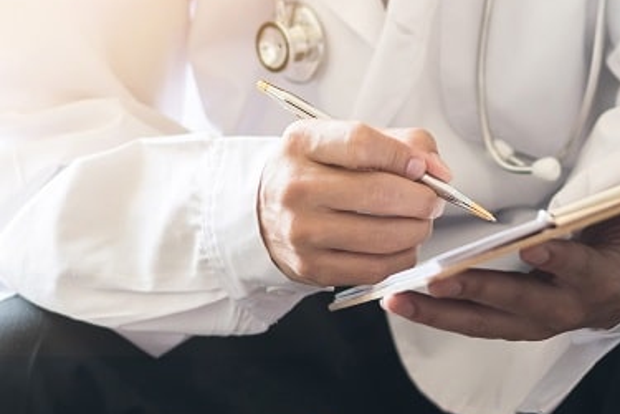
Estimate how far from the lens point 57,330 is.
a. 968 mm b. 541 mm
a
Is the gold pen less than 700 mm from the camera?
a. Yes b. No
b
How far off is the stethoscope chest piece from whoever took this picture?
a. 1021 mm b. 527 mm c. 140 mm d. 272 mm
a
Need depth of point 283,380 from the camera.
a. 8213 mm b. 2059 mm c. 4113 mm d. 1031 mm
d
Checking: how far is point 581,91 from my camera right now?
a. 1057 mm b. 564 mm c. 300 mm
a
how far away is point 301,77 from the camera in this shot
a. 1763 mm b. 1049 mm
b
